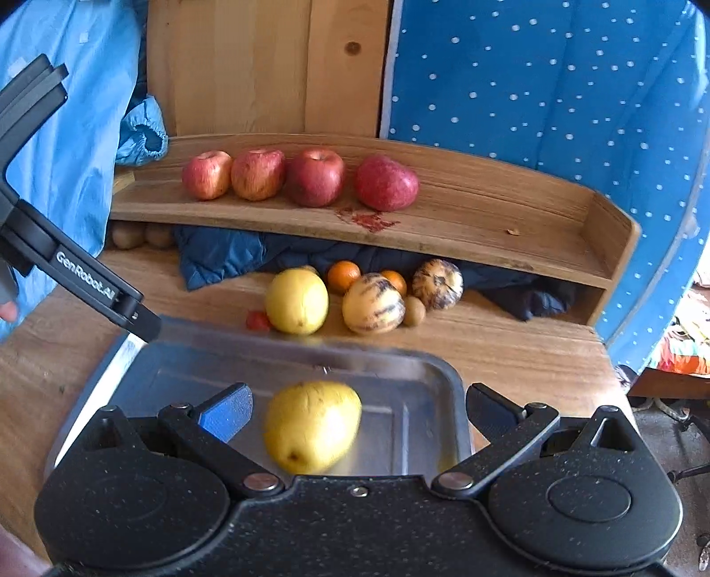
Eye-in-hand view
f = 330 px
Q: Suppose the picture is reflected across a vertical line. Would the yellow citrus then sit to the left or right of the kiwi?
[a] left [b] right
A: [b] right
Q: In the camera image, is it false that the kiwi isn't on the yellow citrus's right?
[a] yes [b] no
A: [a] yes
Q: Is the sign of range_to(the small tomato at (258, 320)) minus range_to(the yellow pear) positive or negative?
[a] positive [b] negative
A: [a] positive
